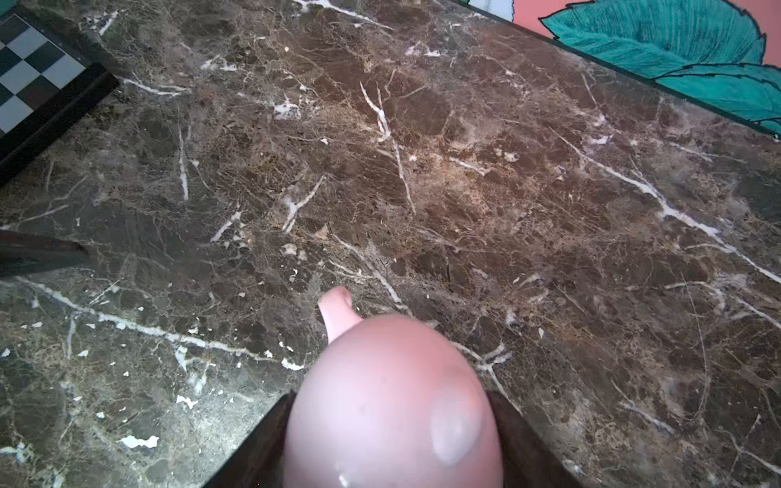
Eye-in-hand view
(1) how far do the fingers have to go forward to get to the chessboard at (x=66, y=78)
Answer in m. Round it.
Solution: ~0.27m
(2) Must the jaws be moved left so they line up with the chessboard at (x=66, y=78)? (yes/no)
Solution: yes
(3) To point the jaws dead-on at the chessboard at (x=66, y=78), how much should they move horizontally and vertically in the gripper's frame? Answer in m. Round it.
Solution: left 0.34m, up 0.11m
